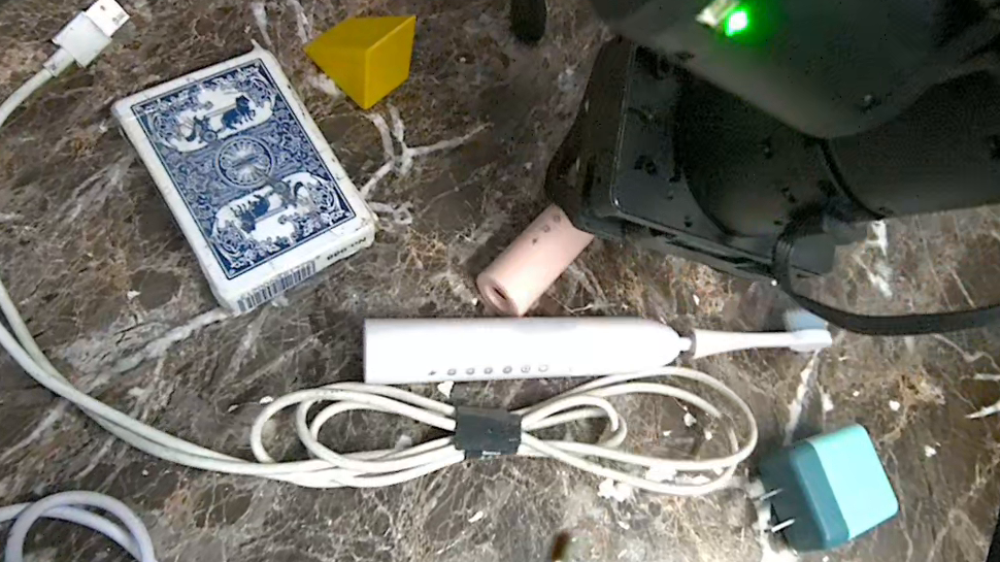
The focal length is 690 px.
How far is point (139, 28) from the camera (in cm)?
30.7
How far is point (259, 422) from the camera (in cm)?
25.6
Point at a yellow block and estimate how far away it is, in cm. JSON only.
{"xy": [364, 54], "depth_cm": 29.5}
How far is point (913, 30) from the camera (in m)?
0.117
